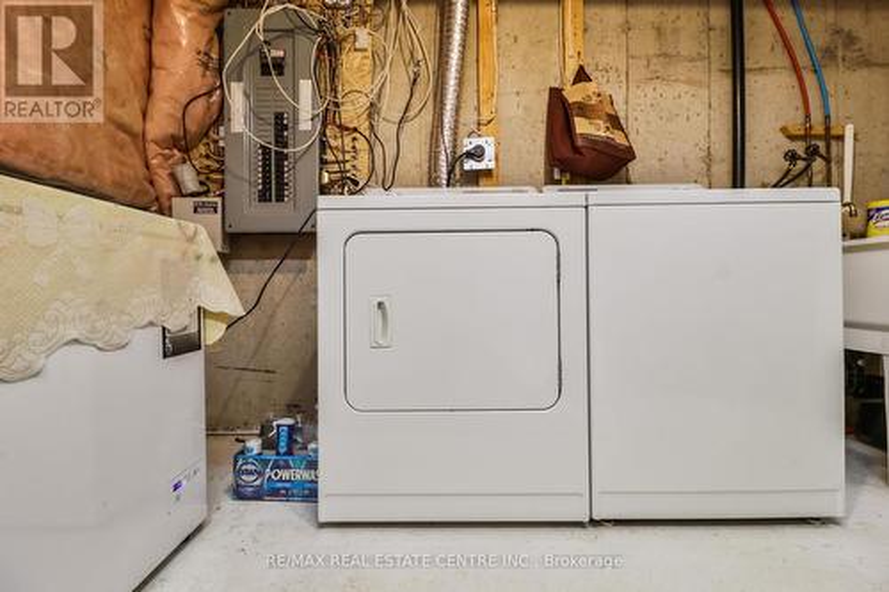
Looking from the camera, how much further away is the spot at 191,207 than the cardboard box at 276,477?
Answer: 1.3 feet.
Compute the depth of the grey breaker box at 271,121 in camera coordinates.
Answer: 6.7 feet.
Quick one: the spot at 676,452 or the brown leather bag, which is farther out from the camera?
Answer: The brown leather bag.
